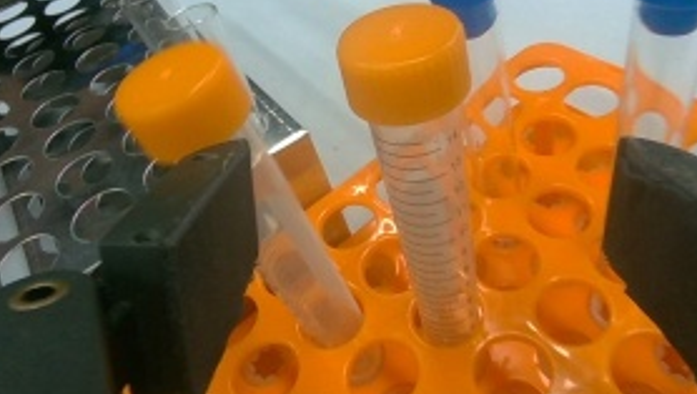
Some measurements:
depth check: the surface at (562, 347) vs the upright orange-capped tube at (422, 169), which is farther surface at (562, 347)
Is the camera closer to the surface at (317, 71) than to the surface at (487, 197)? nope
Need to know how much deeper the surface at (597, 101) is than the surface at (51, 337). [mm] 126
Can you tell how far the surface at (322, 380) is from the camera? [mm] 141
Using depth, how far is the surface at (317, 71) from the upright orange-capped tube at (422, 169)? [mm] 226
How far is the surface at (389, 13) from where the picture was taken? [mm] 89
